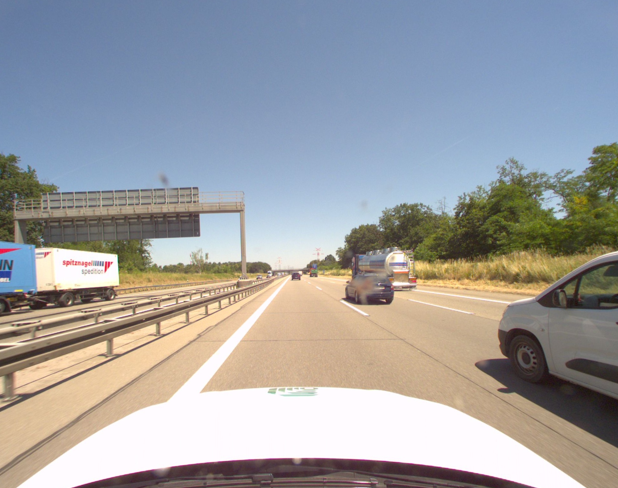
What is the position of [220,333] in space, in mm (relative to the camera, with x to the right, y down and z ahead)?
(-2257, 2257, 7589)

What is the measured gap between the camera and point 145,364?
491 centimetres

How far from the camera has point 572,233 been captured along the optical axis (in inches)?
1100

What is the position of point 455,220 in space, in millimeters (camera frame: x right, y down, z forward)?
(25172, -3869, 56190)

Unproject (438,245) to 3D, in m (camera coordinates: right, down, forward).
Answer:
(23.41, 0.52, 58.42)

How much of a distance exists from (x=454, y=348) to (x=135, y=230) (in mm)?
28729

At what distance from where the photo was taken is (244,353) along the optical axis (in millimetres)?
5683

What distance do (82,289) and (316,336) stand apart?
2231 centimetres

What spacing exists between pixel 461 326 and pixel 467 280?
72.8 ft

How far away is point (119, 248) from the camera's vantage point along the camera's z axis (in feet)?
216

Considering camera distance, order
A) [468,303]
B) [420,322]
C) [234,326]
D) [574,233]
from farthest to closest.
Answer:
[574,233] → [468,303] → [420,322] → [234,326]

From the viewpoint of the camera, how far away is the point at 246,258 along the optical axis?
89.9ft

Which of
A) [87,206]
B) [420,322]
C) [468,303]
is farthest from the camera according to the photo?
[87,206]

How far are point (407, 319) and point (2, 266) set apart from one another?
66.5 feet

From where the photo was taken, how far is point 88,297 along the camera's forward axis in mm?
22176

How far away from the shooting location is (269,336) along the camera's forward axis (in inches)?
285

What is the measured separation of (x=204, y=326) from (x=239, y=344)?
282cm

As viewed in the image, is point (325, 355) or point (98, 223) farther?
point (98, 223)

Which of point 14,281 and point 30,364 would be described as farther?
point 14,281

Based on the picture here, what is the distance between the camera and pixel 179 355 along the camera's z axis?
5.54m

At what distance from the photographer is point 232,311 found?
12.2 metres

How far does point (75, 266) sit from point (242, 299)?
42.9ft

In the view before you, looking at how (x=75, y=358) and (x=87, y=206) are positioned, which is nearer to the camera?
(x=75, y=358)
